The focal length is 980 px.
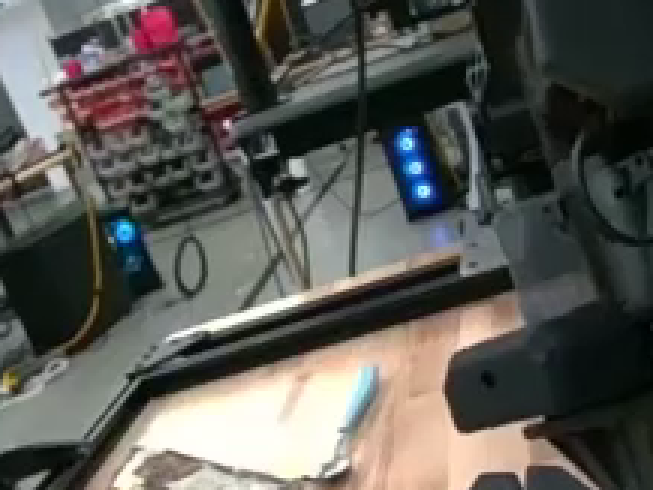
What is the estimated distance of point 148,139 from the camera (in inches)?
211.88

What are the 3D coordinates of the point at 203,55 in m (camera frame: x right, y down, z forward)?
(-0.631, -0.987, 5.357)

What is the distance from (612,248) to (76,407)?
3.692m

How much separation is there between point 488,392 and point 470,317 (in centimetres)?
42.9

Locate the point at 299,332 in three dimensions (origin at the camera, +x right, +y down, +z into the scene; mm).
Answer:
(-20, 72, 793)

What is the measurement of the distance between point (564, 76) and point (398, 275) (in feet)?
1.866

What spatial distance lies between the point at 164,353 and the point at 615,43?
66.2cm

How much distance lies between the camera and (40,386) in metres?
4.204

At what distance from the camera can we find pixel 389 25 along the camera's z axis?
56.64 inches

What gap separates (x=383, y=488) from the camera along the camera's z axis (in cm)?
51.5

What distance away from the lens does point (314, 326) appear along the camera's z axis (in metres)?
0.790

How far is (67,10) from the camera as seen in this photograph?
17.402 feet

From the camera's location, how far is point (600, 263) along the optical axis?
323 millimetres

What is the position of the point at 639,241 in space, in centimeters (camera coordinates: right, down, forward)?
(9.8, -0.1, 29.9)

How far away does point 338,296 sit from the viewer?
33.11 inches

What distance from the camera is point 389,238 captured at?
3.810m
